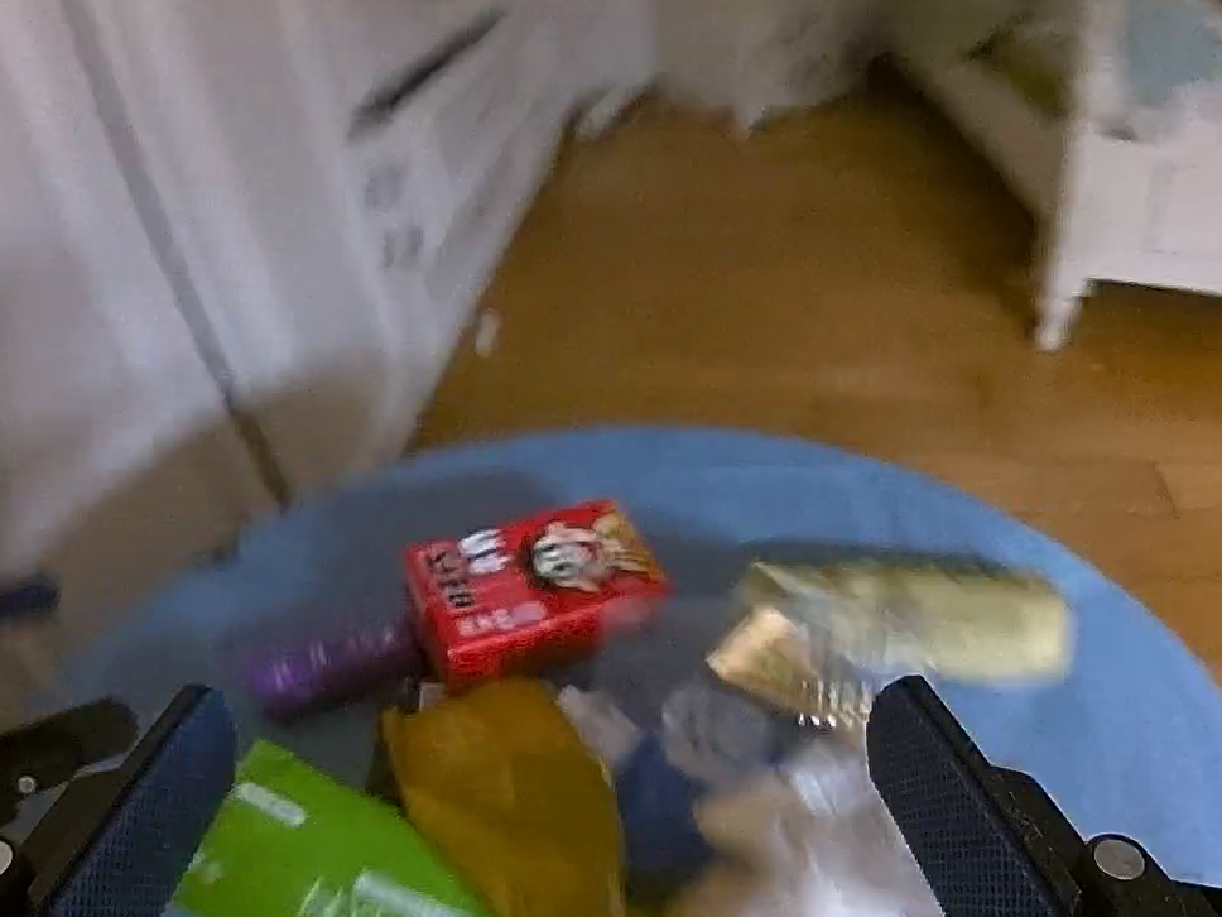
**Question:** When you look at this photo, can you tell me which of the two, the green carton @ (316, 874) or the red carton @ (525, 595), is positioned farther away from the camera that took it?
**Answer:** red carton

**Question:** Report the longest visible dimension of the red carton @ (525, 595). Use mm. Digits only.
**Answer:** 92

